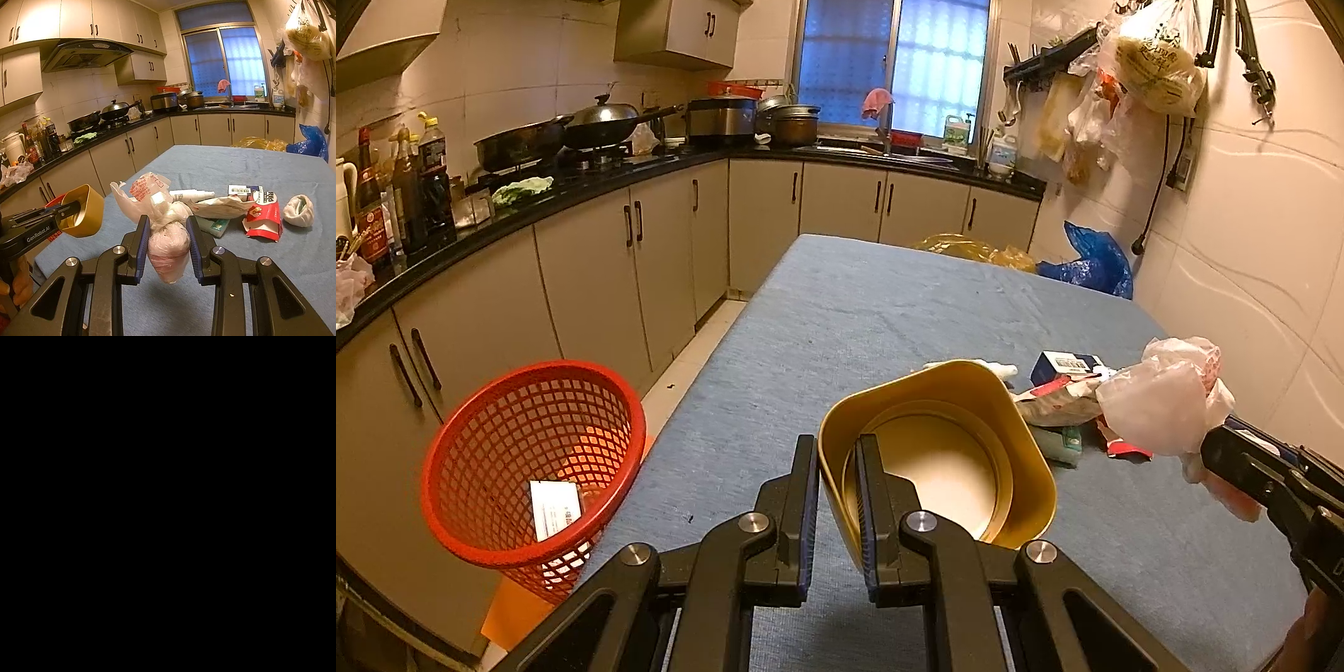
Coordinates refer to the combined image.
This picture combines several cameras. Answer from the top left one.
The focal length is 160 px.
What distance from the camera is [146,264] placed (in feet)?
0.695

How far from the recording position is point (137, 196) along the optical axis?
0.125 metres

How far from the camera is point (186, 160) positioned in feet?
1.863

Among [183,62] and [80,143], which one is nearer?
[80,143]

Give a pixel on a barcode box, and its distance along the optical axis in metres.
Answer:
[244, 191], 0.291 metres

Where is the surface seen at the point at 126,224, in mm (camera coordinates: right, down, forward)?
(-85, 115, 306)

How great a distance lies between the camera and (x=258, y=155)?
521 mm

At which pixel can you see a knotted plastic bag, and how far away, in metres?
(166, 240), 0.093 metres

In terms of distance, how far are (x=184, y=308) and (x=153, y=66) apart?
7.769 ft

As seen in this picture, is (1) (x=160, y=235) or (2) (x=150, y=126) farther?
(2) (x=150, y=126)

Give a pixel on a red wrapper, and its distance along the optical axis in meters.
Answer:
[265,217], 0.221 meters

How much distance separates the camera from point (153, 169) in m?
0.539

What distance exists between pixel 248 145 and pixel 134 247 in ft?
3.695

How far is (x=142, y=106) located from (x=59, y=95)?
108.3cm

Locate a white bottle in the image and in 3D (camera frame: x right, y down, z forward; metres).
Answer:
(190,195), at (0.048, 0.057, 0.332)

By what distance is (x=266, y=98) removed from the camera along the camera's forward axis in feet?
5.430

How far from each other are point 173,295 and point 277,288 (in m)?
0.168

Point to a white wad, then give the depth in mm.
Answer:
(298, 211), 206 mm

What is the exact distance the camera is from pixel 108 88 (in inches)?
64.73

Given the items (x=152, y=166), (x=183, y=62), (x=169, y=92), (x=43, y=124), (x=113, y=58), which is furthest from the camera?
(x=183, y=62)

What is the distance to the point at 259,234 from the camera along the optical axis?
211 millimetres

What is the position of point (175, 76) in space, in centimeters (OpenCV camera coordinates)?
(12.1, -139.5, 210.0)

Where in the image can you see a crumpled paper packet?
[221,206]
